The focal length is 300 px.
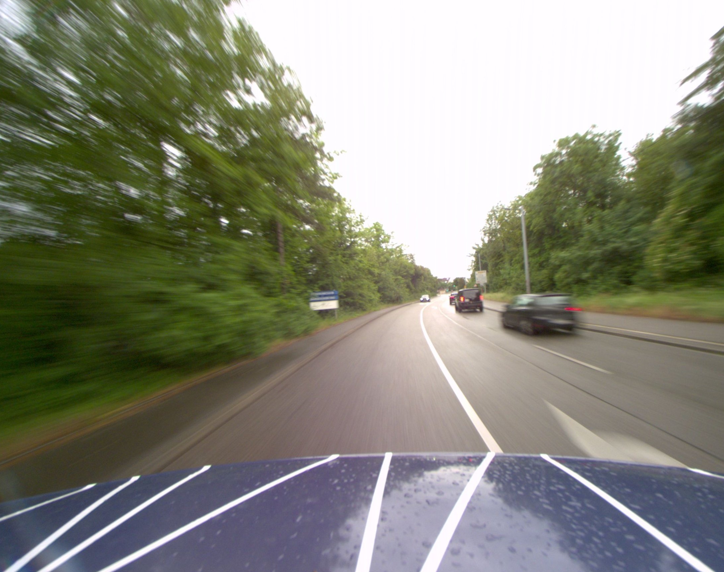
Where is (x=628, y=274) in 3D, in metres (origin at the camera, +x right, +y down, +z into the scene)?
(16.46, -0.74, 17.30)

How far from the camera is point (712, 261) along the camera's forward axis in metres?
13.8

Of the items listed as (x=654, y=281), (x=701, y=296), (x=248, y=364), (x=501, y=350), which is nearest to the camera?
(x=248, y=364)

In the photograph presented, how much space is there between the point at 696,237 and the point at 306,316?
18152mm

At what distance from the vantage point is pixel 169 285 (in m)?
6.11

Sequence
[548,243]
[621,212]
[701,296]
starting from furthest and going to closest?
[548,243], [621,212], [701,296]

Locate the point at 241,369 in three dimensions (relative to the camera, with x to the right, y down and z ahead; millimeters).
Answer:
(-2754, 1933, 7186)

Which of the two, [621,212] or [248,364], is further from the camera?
[621,212]

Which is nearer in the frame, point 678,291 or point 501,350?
point 501,350

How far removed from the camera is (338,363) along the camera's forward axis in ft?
25.9

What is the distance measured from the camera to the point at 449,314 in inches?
985

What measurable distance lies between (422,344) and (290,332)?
4.83 meters

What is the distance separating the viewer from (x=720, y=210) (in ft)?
40.7

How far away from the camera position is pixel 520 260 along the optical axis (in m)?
43.4

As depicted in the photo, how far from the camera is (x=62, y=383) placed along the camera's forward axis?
5014mm

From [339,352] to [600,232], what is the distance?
2021 centimetres

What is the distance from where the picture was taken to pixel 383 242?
186ft

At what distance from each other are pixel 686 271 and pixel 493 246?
47653 millimetres

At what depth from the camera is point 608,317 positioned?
13.3m

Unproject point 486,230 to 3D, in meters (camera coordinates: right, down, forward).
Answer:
(23.75, -10.42, 55.99)

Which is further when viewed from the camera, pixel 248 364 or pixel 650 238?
pixel 650 238

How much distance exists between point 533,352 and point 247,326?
7.53m

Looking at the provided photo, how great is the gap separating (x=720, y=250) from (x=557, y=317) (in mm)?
10530
